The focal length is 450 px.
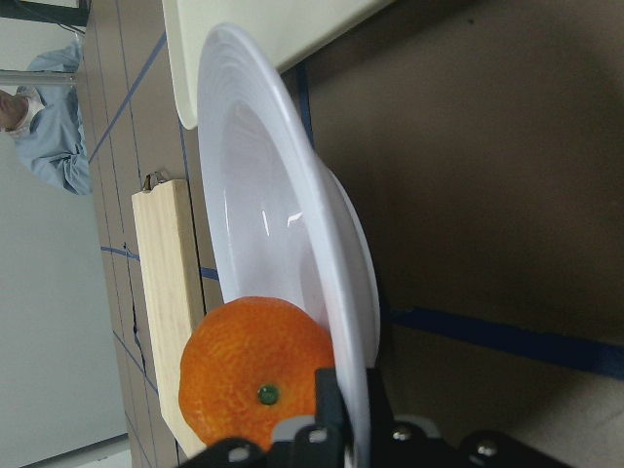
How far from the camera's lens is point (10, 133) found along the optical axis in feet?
5.716

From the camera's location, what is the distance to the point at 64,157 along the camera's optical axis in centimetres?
170.2

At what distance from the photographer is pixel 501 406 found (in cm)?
15.5

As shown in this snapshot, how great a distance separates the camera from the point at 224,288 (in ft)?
0.923

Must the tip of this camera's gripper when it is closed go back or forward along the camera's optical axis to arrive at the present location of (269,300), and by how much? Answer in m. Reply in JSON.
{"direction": "forward", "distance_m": 0.025}

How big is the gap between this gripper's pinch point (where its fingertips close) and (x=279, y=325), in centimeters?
3.7

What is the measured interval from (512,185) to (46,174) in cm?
189.7

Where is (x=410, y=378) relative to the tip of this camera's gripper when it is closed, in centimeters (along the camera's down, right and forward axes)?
(0.4, 3.0, 3.7)

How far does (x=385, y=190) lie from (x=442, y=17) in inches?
2.75

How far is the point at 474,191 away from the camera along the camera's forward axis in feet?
0.503

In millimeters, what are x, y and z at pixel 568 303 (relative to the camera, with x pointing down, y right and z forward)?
(21, 73, 131)

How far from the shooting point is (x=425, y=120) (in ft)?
0.549

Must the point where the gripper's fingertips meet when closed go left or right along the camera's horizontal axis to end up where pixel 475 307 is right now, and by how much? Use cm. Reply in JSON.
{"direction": "right", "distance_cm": 4.5}

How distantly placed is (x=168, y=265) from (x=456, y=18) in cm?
43.3

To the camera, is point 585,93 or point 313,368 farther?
point 313,368

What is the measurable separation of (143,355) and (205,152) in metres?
0.675

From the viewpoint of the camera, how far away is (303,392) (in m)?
0.155

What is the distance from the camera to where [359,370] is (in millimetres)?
118

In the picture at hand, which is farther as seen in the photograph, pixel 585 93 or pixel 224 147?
pixel 224 147

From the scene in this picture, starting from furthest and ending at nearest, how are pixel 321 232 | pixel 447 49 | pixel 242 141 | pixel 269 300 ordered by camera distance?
1. pixel 242 141
2. pixel 269 300
3. pixel 447 49
4. pixel 321 232

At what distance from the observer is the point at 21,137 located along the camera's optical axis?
1.722 meters

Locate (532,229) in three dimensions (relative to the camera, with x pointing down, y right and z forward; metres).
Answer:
(0.000, 0.065, 0.137)

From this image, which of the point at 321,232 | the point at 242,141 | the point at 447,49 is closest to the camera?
the point at 321,232

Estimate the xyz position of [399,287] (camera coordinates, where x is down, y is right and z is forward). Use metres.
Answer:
(0.024, 0.035, 0.196)

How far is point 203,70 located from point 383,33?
0.308 feet

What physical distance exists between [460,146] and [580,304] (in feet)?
0.205

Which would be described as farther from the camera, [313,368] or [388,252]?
[388,252]
